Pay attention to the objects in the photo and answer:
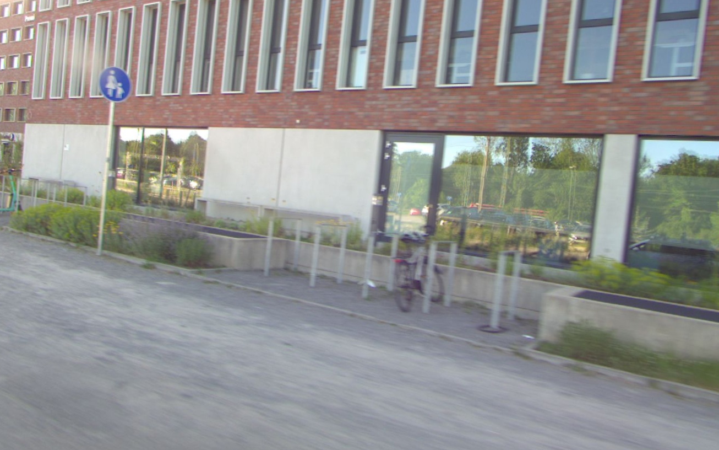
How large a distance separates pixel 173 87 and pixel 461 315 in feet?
43.4

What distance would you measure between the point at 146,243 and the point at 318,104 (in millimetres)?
6399

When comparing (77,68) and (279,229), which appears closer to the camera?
(279,229)

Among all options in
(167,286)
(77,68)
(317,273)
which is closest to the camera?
(167,286)

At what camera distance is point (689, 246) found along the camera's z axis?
1010 centimetres

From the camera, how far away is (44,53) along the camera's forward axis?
21.3 metres

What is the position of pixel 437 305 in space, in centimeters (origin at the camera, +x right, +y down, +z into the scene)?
(119, 119, 850)

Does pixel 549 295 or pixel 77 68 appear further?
pixel 77 68

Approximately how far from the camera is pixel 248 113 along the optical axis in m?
15.3

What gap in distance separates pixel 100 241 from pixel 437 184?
23.6ft

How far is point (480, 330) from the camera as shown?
712 cm

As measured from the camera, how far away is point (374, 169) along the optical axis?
1315cm

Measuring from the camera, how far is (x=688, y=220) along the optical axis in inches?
399

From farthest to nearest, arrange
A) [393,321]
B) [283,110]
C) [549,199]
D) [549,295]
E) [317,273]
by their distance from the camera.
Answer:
[283,110] → [549,199] → [317,273] → [549,295] → [393,321]

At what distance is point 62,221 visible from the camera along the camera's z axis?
1042cm

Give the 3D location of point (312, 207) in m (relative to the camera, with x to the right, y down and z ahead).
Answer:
(-1.24, -0.43, 14.07)

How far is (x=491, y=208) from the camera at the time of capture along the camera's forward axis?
11.9 meters

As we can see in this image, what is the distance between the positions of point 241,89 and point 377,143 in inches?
201

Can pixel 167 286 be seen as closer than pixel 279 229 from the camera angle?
Yes

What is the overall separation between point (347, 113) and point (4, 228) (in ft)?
26.5

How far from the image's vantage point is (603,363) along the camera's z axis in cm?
586

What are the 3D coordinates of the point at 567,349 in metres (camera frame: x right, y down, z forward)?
(2.32, 1.34, 6.26)

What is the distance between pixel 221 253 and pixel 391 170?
198 inches
